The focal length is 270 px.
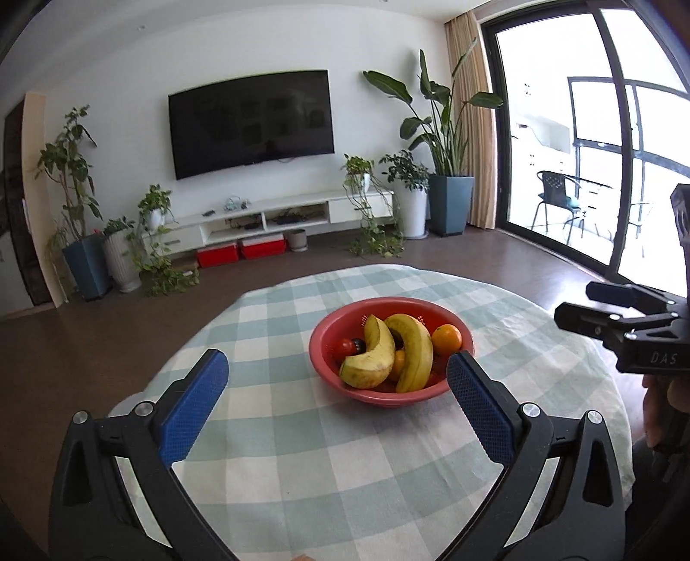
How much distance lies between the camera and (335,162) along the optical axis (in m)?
2.122

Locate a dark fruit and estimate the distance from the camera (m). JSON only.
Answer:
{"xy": [358, 345], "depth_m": 0.342}

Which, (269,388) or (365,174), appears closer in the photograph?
(269,388)

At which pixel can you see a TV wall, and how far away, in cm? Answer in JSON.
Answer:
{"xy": [250, 125], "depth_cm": 177.8}

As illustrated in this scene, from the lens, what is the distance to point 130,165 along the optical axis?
158.4 cm

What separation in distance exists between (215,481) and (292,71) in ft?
7.838

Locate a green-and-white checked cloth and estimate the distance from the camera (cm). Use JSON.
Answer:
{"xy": [302, 453], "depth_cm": 22.6}

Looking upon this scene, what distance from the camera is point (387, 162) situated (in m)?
2.116

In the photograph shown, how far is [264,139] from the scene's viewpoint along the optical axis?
1862 millimetres

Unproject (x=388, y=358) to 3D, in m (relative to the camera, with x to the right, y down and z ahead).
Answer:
(0.051, 0.082, 0.256)

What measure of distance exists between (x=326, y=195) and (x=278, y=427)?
6.302ft

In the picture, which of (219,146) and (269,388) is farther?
(219,146)

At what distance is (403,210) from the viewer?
2.111 meters

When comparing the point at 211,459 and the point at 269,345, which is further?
the point at 269,345

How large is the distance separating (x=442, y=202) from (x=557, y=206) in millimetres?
1292

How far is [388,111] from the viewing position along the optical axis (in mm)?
2025

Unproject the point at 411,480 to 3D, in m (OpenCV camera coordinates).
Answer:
(0.068, 0.187, 0.187)

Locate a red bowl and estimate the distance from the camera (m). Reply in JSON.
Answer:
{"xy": [430, 390], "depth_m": 0.220}

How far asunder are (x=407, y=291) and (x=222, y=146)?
1.956 m

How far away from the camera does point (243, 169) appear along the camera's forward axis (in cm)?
195.6

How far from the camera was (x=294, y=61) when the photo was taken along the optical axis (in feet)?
5.466
